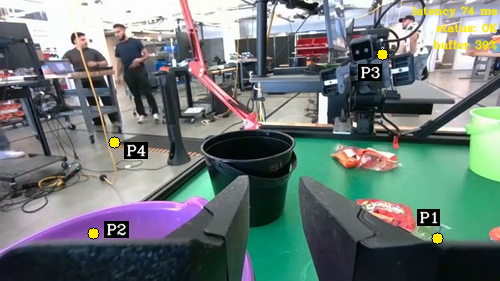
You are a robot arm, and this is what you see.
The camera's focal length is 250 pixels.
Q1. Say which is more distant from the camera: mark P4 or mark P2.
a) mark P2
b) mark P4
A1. b

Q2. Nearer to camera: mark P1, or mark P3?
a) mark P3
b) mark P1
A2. b

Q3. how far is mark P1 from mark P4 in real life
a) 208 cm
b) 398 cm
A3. b

